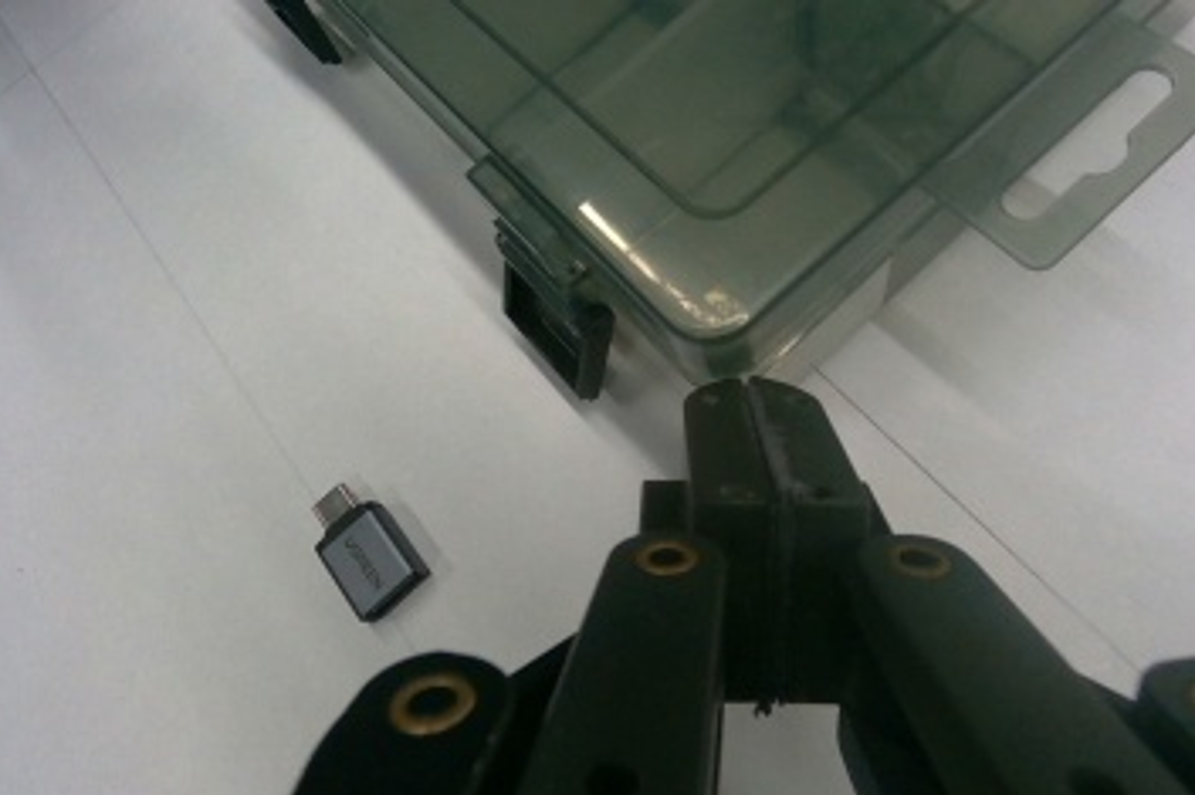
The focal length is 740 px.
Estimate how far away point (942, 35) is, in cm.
10.6
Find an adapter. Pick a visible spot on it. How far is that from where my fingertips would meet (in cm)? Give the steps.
Where the fingertips would meet: pixel (737, 448), depth: about 11.2 cm
Adapter: pixel (370, 563), depth: about 13.9 cm
Ahead = object depth - fingertip depth = 13.9 - 11.2 = 2.7 cm
Right of the fingertips: about -6.7 cm
Down from the fingertips: about 2.3 cm
Straight-line distance = sqrt(ahead^2 + right^2 + down^2) = sqrt(2.7^2 + (-6.7)^2 + 2.3^2) = 7.6 cm
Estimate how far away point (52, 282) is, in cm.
18.5
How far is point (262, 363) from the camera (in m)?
0.166
